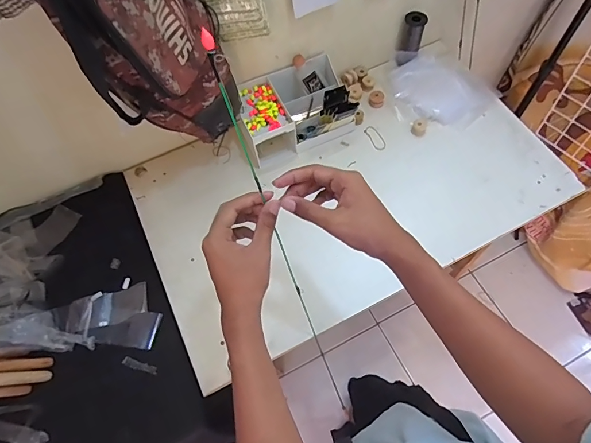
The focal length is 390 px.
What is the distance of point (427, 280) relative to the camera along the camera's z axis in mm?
382

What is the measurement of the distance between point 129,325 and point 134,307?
1.21 inches

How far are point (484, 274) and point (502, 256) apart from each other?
0.303 ft

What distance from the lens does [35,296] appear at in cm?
69.4

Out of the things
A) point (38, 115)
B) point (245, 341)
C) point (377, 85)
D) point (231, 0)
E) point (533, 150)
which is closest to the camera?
point (245, 341)

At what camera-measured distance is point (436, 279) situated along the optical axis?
1.237 feet

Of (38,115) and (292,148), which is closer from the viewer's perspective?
(38,115)

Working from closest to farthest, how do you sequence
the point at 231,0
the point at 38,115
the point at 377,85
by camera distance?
the point at 231,0, the point at 38,115, the point at 377,85

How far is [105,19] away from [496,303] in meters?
1.417

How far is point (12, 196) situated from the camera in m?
0.786

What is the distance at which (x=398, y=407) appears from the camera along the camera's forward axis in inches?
23.02

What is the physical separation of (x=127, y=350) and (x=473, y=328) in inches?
21.71

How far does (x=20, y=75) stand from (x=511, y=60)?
1.249m

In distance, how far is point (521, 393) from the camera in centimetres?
34.0

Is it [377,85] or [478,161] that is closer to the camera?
[478,161]

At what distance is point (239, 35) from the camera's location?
689 millimetres

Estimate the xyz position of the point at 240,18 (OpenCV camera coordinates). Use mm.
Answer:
(-90, -333, 646)

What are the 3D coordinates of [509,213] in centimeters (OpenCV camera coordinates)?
(42.3, -1.7, 76.3)

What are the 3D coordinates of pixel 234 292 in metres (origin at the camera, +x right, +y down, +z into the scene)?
(-0.060, 0.070, 0.391)

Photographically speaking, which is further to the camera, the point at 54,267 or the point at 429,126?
the point at 429,126

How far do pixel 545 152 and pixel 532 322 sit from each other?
2.767 feet

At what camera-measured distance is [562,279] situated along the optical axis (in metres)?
1.322

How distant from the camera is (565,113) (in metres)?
1.030
